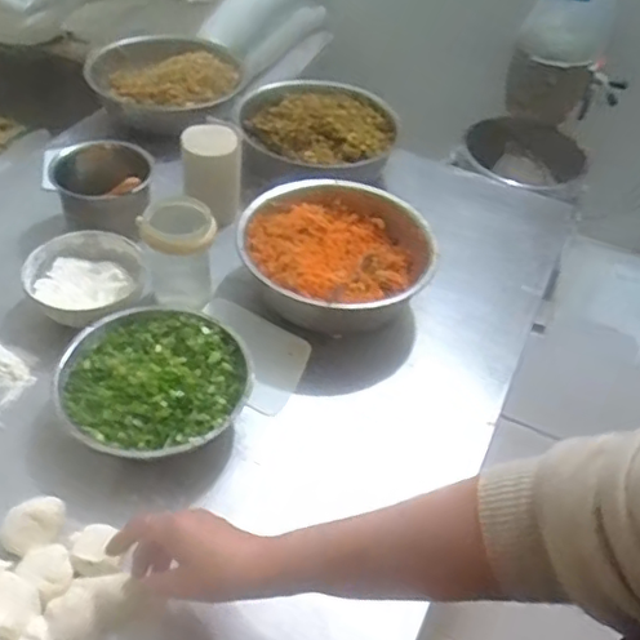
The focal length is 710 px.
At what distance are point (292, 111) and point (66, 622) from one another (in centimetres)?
79.1

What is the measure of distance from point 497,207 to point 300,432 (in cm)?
53.8

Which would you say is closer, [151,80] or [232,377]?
[232,377]

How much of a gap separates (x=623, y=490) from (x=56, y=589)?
481 millimetres

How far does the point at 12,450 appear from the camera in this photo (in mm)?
723

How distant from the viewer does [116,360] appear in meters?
0.761

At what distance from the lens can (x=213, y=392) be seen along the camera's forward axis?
2.468 feet

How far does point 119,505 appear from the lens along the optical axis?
693 millimetres

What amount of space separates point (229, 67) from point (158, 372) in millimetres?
659

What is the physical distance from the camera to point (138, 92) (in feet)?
3.709

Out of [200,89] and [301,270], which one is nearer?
[301,270]

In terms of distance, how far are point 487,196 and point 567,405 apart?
0.861 metres

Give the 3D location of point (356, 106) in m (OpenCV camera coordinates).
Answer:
(0.058, -0.337, 1.125)

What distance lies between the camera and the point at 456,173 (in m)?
1.161

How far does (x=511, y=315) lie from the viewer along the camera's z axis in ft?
3.093

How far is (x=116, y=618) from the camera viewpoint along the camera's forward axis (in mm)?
603

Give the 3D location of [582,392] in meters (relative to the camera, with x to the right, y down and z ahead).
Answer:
(0.673, 0.187, 1.845)

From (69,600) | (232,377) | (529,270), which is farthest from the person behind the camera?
(529,270)

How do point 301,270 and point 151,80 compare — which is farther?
point 151,80

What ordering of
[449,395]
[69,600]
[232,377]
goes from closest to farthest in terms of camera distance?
1. [69,600]
2. [232,377]
3. [449,395]

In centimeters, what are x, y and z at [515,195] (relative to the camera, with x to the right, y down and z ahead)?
(31.8, -20.3, 116.8)

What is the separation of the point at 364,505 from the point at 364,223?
388 millimetres

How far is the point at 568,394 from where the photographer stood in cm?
182.9
